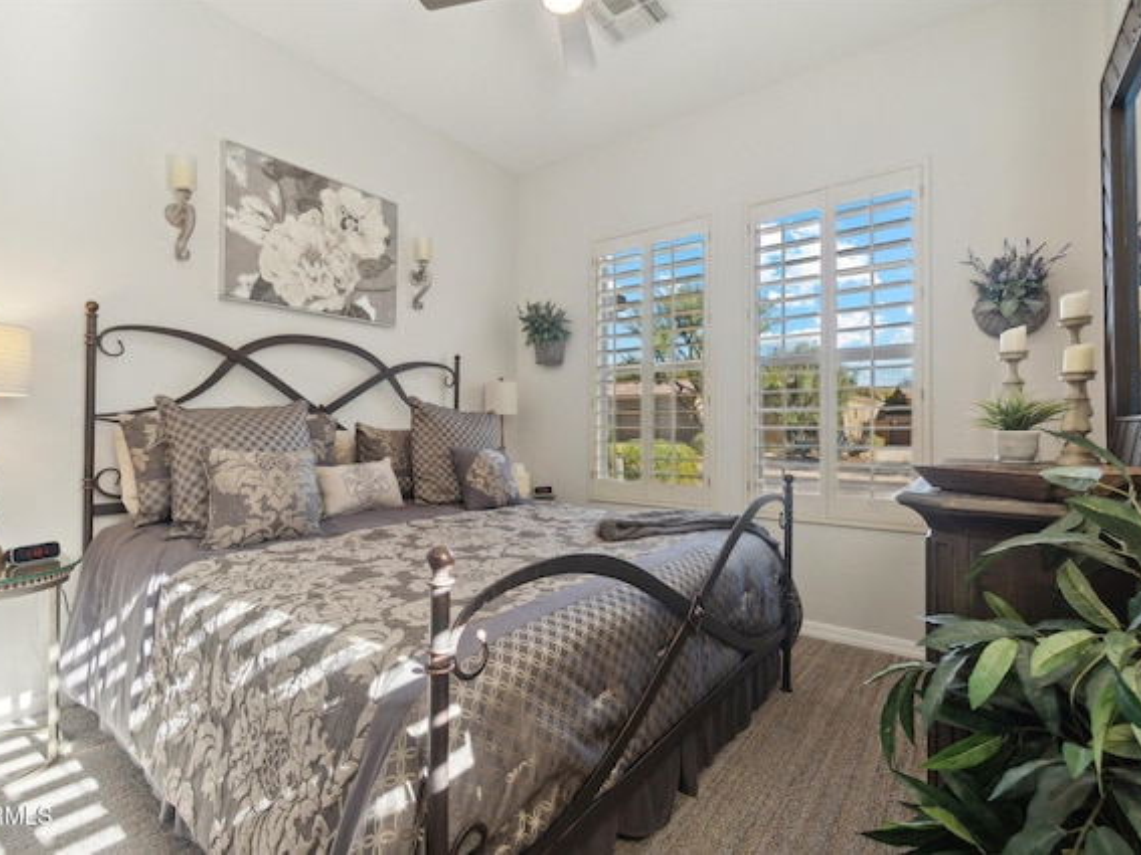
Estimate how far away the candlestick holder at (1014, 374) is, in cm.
172.3
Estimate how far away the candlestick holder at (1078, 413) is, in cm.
143.9
